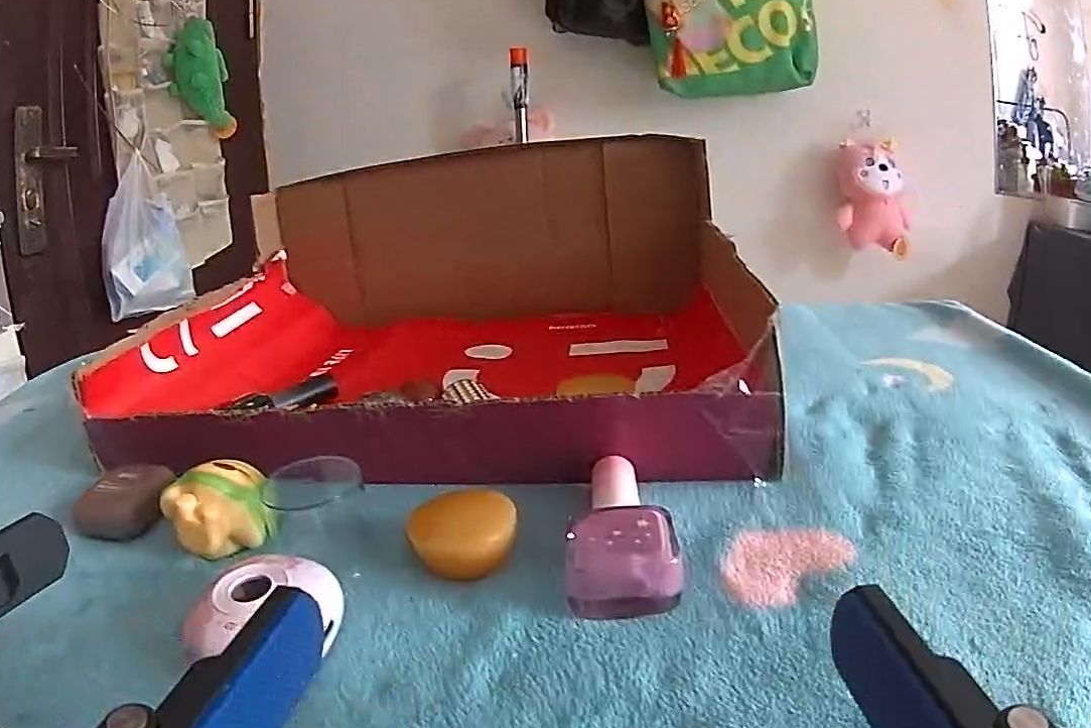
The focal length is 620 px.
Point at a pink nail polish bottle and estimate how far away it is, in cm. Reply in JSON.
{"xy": [626, 571], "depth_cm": 17.3}
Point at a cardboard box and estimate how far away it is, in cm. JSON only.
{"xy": [603, 221], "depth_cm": 45.1}
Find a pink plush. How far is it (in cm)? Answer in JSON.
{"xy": [872, 216], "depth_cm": 110.3}
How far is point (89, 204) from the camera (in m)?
0.817
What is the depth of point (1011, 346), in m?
0.365
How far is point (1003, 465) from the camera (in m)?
0.228
